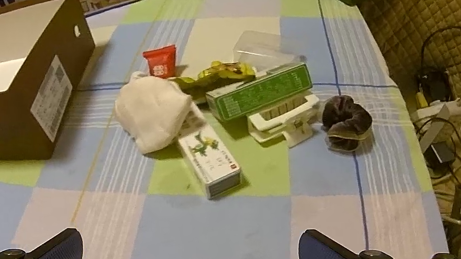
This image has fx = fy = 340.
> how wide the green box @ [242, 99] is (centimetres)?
about 3.2 centimetres
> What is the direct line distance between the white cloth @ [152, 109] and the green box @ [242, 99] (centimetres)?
about 9.7 centimetres
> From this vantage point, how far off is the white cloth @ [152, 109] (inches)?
about 13.9 inches
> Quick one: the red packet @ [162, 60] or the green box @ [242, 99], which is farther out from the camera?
the red packet
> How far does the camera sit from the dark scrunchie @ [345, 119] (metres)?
about 0.345 metres
